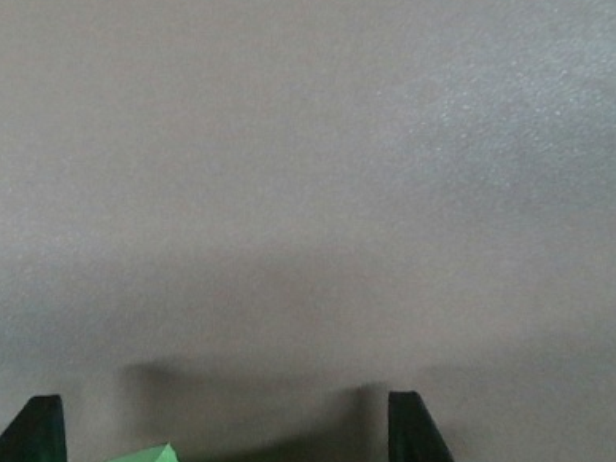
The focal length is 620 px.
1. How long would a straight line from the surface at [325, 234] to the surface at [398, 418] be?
About 5.2 cm.
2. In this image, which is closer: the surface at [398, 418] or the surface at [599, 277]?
The surface at [398, 418].
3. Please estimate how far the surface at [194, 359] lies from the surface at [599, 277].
About 11.2 cm.
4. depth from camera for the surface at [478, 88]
About 16.9 cm.
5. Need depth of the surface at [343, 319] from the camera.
About 17.2 cm.
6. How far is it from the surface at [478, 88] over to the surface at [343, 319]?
About 7.3 cm.
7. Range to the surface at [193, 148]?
About 17.1 cm.
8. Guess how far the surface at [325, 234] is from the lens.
About 17.2 cm.
